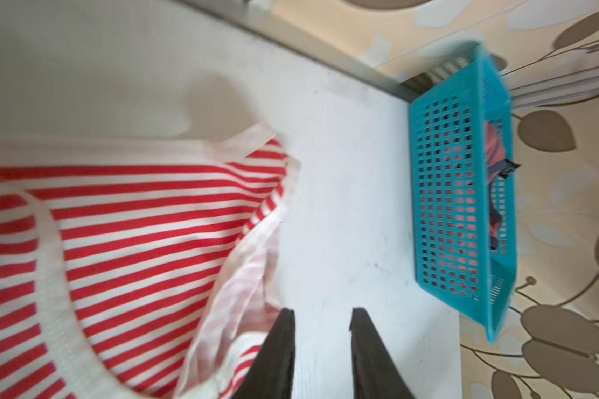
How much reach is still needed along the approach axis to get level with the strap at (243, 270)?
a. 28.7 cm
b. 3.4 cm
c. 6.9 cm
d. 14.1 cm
c. 6.9 cm
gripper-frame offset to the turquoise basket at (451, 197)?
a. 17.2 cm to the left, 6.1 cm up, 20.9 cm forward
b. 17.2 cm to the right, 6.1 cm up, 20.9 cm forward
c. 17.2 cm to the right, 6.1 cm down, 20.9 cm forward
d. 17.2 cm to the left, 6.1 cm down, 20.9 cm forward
c. 17.2 cm to the right, 6.1 cm down, 20.9 cm forward
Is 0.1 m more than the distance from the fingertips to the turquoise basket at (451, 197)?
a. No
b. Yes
a. No
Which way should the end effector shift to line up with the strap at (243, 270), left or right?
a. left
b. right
a. left
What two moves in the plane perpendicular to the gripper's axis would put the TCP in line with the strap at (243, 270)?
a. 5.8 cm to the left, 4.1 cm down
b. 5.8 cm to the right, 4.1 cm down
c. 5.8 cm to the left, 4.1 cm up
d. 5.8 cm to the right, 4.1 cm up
a. 5.8 cm to the left, 4.1 cm down
